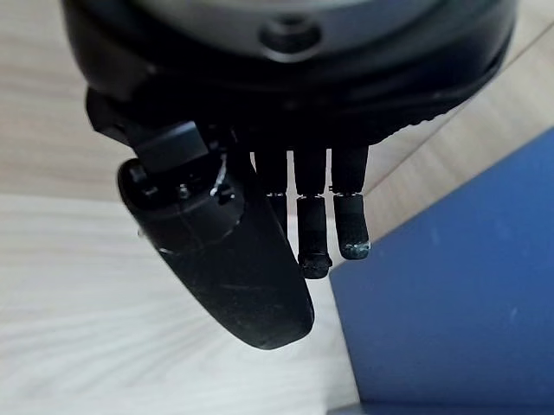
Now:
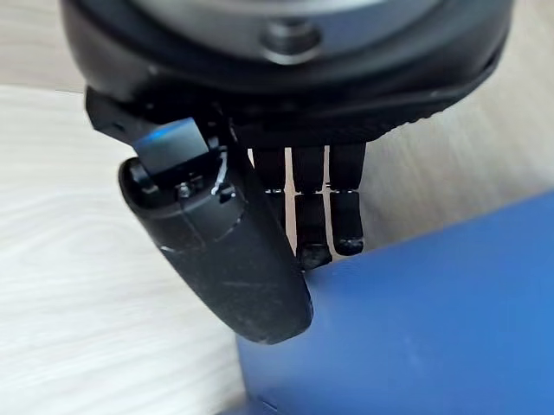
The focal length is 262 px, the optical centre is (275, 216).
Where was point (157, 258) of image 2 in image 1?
[274, 354]
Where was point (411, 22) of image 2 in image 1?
on the gripper
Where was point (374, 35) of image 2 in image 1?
on the gripper
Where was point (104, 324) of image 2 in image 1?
out of view
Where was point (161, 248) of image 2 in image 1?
on the gripper
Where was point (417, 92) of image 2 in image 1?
on the gripper
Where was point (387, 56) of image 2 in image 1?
on the gripper
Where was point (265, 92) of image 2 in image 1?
on the gripper
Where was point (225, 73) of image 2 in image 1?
on the gripper
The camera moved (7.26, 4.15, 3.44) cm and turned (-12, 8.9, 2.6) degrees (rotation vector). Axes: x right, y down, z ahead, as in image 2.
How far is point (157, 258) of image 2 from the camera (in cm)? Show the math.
In image 1: (274, 354)
Lens distortion: small
Corrected for the turn = (274, 354) rotated by (12, -8.9, -2.6) degrees = (239, 292)
Parallax in x = 239 - 157 = 82 px
Pixels from centre = 239 - 275 = -36 px
Depth = (focal length × move right - pixels from centre × move ahead) / parallax = (262 × 7.26 - (-36) × 3.44) / 82 = (1902.12 - (-123.84)) / 82 = 2025.96 / 82 = 24.7 cm
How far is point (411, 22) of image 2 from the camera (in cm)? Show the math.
In image 1: it moves with the camera, so can't triangulate
Estimated depth ≈ 4.4 cm
